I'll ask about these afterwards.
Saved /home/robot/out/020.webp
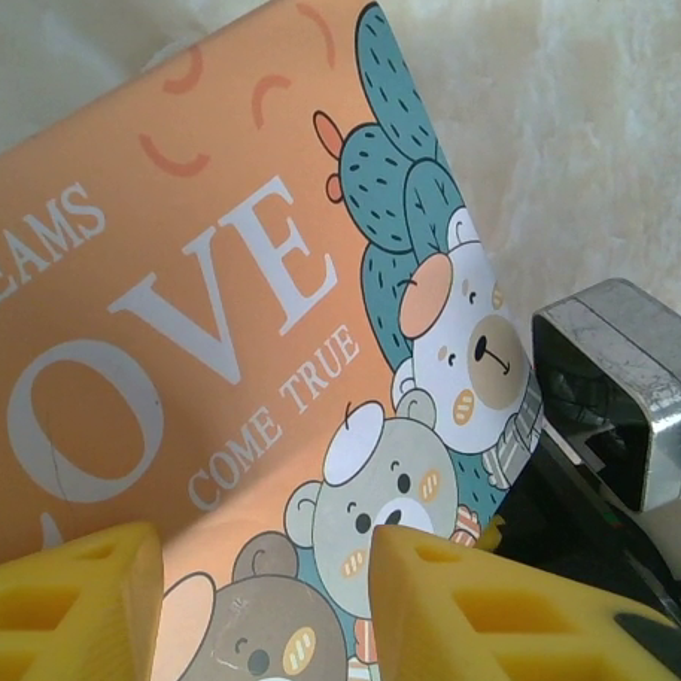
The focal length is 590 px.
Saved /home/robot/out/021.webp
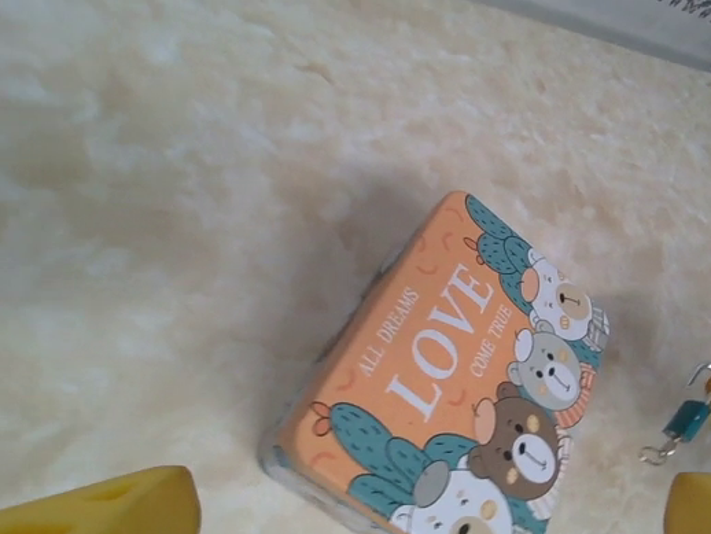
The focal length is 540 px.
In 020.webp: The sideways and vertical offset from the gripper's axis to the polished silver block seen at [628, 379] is 76 mm to the right and 11 mm up.
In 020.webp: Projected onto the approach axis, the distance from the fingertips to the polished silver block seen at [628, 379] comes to 37 mm.
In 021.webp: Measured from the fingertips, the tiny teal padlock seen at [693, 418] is 276 mm away.
